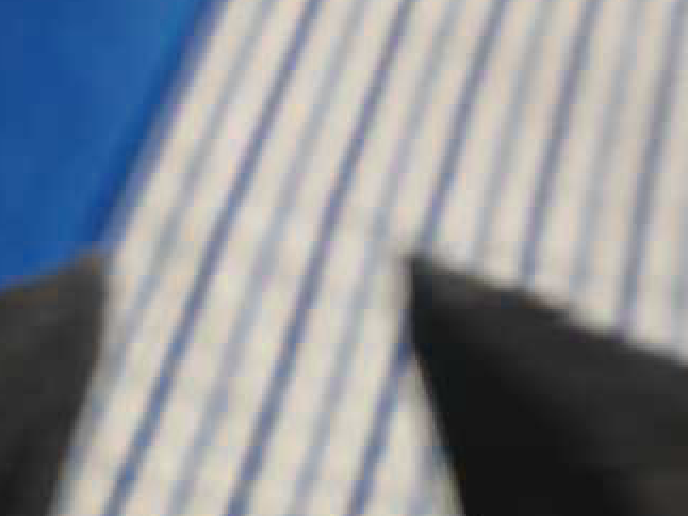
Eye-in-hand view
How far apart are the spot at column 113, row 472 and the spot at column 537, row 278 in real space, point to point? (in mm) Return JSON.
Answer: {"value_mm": 114}
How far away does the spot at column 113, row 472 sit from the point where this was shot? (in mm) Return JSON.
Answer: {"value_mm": 307}
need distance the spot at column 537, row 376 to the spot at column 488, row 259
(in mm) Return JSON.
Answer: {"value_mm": 231}
